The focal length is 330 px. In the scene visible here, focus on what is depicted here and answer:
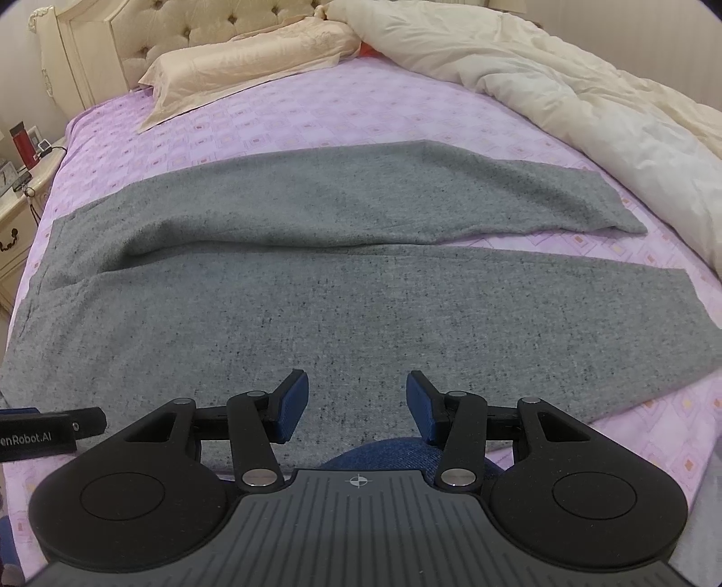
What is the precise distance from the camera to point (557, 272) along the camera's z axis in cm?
27.5

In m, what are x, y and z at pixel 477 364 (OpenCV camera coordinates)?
(0.083, 0.041, 0.224)

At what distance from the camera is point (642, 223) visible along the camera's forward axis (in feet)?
1.061

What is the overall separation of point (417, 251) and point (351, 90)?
0.506 meters

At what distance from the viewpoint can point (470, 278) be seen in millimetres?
269

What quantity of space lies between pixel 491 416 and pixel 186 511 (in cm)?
7.8

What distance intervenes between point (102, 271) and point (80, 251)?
7.9cm

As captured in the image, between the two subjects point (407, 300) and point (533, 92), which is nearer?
point (407, 300)

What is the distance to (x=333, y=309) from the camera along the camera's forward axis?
255 millimetres

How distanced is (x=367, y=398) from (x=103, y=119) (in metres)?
1.166

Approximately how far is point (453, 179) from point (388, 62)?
0.647m

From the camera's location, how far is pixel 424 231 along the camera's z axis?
0.302 m

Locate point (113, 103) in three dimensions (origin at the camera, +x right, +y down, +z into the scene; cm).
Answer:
(-84.4, -70.3, 77.4)

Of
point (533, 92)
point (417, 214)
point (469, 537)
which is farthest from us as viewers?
point (533, 92)

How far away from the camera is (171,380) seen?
0.733 ft

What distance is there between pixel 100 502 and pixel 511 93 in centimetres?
75.6

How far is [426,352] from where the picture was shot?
23.1cm

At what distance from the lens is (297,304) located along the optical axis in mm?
260

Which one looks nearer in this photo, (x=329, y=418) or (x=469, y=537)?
(x=469, y=537)

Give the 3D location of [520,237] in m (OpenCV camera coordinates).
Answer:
(0.166, -0.070, 0.311)

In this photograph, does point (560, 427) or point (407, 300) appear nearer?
point (560, 427)

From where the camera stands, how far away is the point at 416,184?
1.171 ft

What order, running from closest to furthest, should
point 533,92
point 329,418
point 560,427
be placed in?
point 560,427
point 329,418
point 533,92
